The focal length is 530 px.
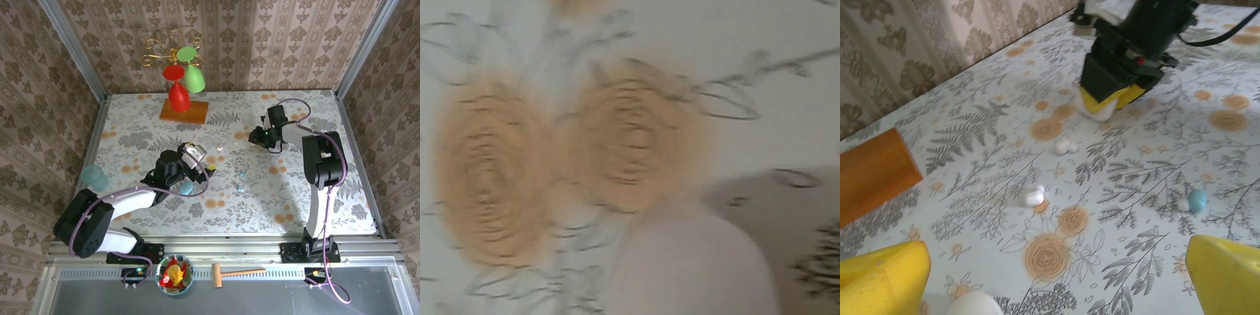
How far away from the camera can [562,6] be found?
113mm

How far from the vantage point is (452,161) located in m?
0.137

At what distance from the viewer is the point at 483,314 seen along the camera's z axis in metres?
0.135

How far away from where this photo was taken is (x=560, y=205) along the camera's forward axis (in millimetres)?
116

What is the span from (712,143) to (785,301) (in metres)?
0.030

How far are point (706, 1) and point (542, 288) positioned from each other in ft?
0.237

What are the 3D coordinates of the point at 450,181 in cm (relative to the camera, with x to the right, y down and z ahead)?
(-4.6, 0.6, 13.8)

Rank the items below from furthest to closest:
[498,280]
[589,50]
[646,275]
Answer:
[498,280]
[589,50]
[646,275]

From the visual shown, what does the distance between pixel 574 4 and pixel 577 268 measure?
0.055 meters

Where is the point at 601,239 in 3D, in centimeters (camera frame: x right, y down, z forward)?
(-0.6, 1.7, 11.0)

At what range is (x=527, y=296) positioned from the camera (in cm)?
12.5

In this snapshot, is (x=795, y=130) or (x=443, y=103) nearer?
(x=795, y=130)

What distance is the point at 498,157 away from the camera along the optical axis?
127 mm

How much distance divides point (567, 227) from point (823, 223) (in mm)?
56

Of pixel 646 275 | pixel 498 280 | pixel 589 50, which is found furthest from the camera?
pixel 498 280

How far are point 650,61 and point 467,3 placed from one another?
5.4cm

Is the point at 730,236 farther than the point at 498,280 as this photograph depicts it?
No

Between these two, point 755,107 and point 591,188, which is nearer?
point 755,107

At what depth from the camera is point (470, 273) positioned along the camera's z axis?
13.6cm

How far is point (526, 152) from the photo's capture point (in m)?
0.122

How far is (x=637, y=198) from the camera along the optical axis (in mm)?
104

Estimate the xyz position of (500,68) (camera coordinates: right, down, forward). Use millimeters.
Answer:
(-29, -20, 125)

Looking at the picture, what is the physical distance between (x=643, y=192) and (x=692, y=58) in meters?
0.027
